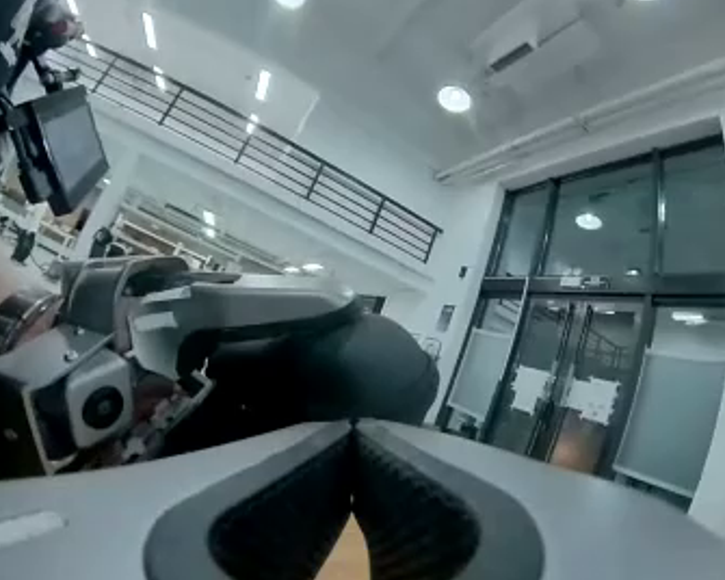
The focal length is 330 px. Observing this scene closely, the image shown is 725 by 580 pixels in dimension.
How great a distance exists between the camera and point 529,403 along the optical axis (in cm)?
346.5

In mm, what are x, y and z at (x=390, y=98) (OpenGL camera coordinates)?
(428, 2820, -4377)

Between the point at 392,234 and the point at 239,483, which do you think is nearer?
the point at 239,483

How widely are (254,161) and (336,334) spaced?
15.553ft

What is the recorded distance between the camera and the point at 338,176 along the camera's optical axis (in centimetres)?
483.7

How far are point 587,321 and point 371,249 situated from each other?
3074 millimetres

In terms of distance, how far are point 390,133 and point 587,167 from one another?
9.961 ft

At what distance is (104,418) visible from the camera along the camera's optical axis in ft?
0.331

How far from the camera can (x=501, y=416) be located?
145.51 inches

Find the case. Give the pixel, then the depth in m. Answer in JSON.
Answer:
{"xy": [366, 358], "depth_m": 0.137}

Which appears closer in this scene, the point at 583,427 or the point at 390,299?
the point at 583,427

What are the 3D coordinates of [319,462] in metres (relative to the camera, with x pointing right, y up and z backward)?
(-0.012, -0.050, -0.089)

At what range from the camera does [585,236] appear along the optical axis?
11.632 feet

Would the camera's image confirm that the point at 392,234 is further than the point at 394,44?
Yes

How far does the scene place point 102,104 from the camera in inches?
130.54

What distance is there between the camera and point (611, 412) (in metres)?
2.672

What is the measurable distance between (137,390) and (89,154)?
21.4cm

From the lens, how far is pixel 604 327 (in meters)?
3.035
